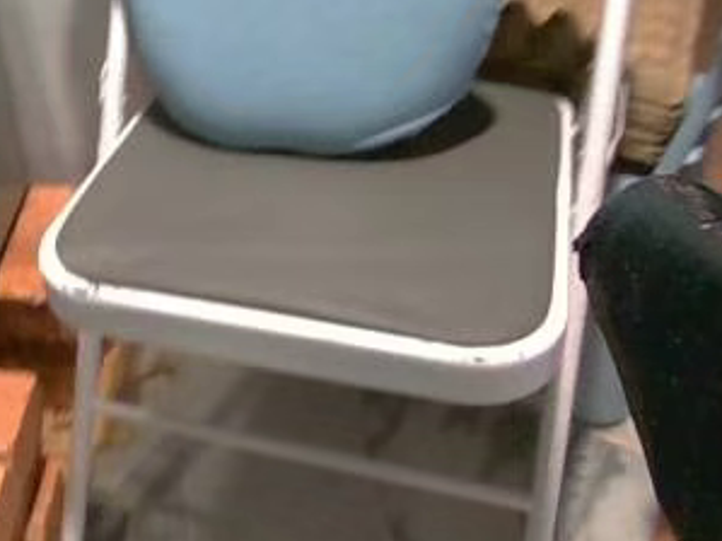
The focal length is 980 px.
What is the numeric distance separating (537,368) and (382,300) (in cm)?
11.0

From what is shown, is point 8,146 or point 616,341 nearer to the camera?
point 616,341

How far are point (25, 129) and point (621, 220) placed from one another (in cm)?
108.4

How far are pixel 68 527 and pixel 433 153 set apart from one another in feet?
1.618

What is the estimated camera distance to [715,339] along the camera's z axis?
8.5 centimetres

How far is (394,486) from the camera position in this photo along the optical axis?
3.514ft

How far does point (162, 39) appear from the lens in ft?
2.585

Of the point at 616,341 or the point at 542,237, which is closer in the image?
the point at 616,341

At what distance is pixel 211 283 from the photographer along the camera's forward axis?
2.314 feet

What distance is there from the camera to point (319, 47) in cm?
78.4

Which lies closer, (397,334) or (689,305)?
(689,305)

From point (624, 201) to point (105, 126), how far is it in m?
0.796

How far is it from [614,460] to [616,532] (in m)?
0.086

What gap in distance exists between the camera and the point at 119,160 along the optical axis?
0.806m

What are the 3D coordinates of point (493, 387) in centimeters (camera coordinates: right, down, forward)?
(8.2, 7.3, 66.2)

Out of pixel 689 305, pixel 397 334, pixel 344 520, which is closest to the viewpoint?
pixel 689 305

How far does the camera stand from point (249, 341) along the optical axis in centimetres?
67.8

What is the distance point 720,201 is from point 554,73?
86.4cm

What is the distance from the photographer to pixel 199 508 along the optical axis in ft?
3.403

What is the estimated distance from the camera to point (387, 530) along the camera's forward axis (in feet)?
3.383

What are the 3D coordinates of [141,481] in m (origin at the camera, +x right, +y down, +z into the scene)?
(-0.237, 0.227, 1.058)

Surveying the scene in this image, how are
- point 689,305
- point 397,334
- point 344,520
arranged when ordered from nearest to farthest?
point 689,305 → point 397,334 → point 344,520

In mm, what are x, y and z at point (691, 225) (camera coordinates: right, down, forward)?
(29, -4, 92)
